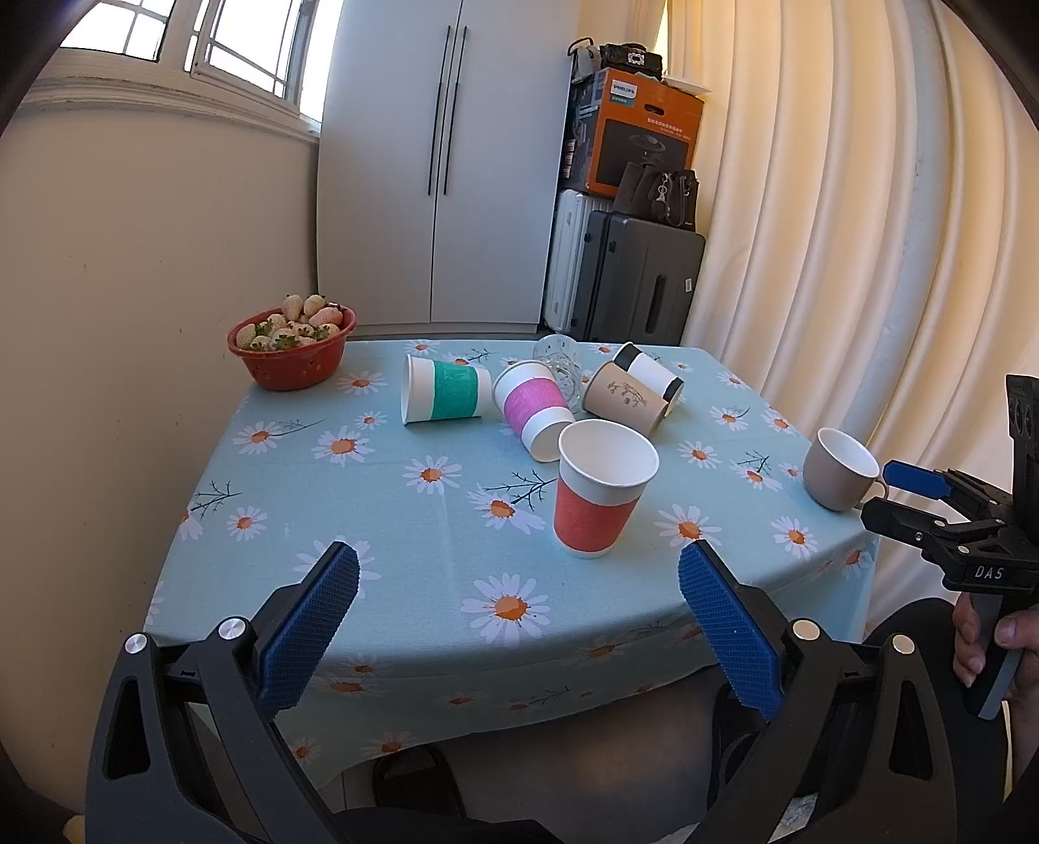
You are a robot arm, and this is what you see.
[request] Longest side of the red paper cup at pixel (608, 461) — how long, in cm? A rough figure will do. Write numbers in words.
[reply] Eleven centimetres.
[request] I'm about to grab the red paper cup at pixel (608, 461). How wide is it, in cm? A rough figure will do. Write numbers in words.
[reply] Six centimetres.
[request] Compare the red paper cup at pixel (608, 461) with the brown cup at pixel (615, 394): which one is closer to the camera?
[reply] The red paper cup.
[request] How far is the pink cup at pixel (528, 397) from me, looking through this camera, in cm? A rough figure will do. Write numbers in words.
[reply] Forty centimetres.
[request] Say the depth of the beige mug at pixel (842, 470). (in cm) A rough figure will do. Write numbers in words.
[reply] Thirty-four centimetres.
